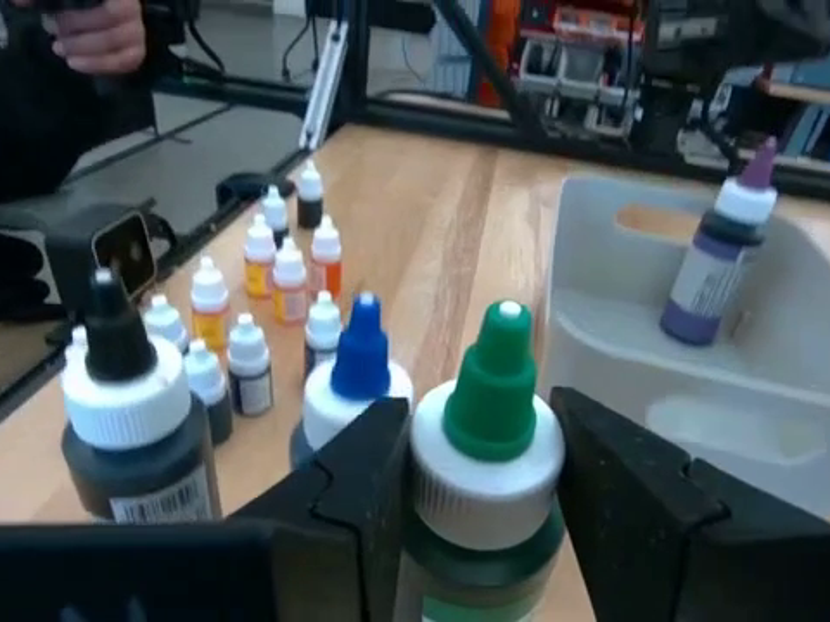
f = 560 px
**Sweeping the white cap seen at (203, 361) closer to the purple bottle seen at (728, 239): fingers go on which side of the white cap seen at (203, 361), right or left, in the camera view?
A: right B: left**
B

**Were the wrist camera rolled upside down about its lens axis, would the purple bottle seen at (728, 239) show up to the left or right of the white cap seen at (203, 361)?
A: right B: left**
B

